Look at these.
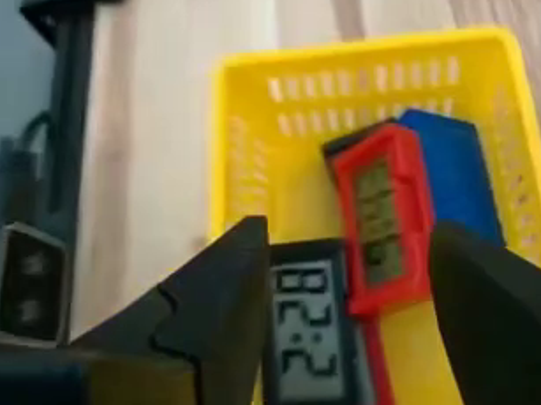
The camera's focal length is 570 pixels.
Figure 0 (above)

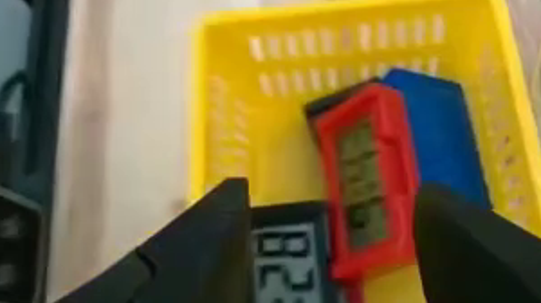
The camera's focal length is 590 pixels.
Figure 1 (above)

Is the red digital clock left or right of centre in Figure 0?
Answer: right
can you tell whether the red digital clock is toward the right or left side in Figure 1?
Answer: right
